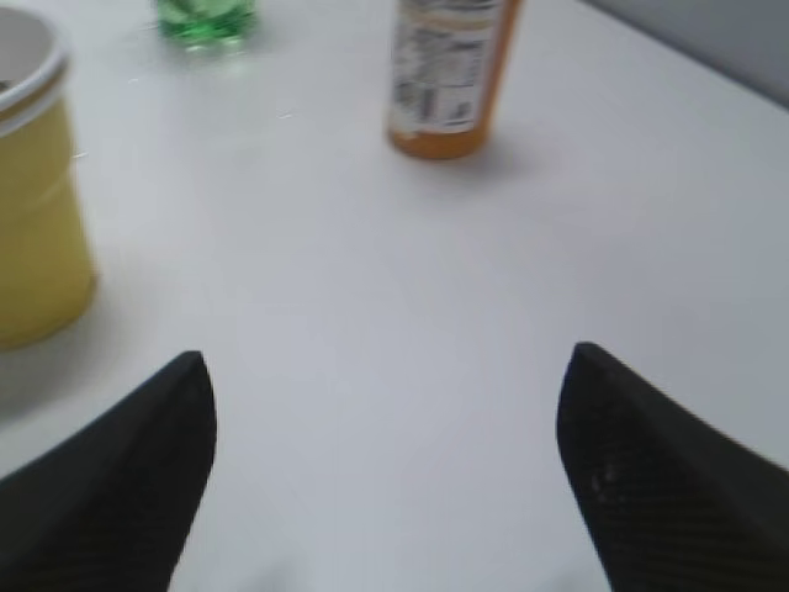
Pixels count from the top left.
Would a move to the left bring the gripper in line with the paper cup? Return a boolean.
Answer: true
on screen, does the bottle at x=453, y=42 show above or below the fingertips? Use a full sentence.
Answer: The bottle at x=453, y=42 appears above the fingertips in the photo.
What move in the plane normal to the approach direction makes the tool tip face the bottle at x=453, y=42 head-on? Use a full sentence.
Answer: Centering the claw on the bottle at x=453, y=42 means moving it 3.0 cm right and 5.6 cm up.
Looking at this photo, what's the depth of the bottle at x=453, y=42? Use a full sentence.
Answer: Relative to the camera, the bottle at x=453, y=42 sits at a depth of 25.6 cm.
